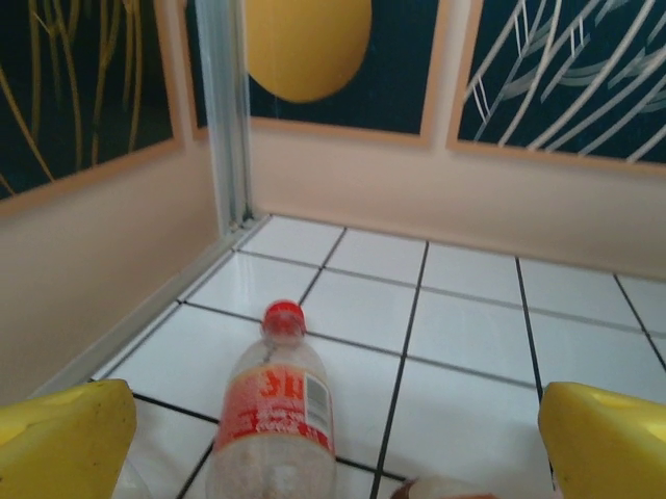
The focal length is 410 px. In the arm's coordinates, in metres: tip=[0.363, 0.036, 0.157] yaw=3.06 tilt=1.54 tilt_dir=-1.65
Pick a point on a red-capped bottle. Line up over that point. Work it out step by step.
Red-capped bottle: at (273, 417)
Spot straight below the gripper: below the image
Error right in the image: about -0.026 m
Error up in the image: about 0.068 m
Image right, in the arm's axes = (cos(yaw), sin(yaw)) = (cos(3.06), sin(3.06)) = (-0.997, 0.082)
Image up, in the arm's axes = (-sin(yaw), cos(yaw)) = (-0.082, -0.997)
Move = error right * image right + error up * image up = -0.026 * (-0.997, 0.082) + 0.068 * (-0.082, -0.997) = (0.020, -0.070) m
Goal = tip + move = (0.363, 0.036) + (0.020, -0.070) = (0.383, -0.034) m
Distance to move = sqrt(0.020^2 + (-0.070)^2) = 0.073 m
Lined up already (within 0.02 m)? 0.073 >= 0.02, so no
